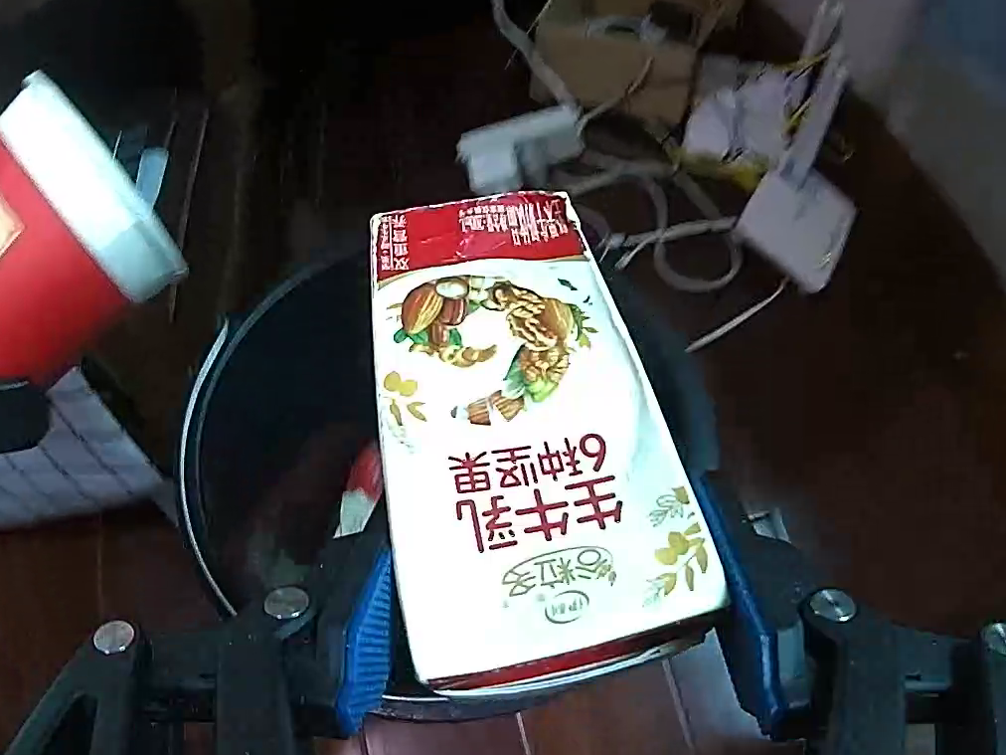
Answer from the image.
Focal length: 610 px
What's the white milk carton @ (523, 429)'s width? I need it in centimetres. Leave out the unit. 5.0
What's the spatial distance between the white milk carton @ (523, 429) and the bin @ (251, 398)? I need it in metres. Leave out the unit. 0.243
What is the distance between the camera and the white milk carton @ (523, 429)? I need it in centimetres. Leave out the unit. 10.5
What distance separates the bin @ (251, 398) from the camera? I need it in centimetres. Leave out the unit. 29.3
